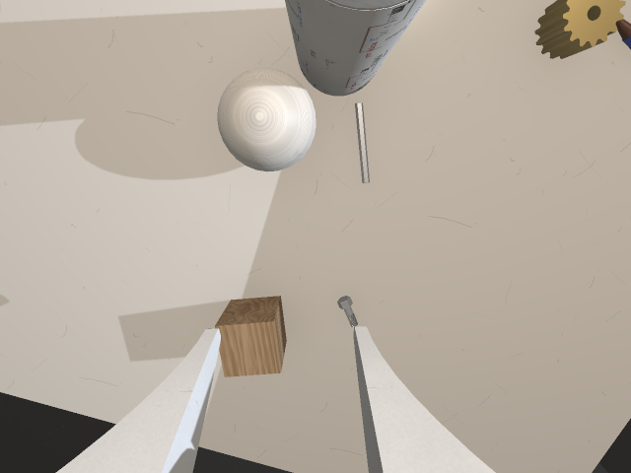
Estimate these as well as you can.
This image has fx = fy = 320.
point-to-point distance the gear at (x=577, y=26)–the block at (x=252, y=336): 264 millimetres
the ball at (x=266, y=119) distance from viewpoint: 159 millimetres
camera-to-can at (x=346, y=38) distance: 105 millimetres
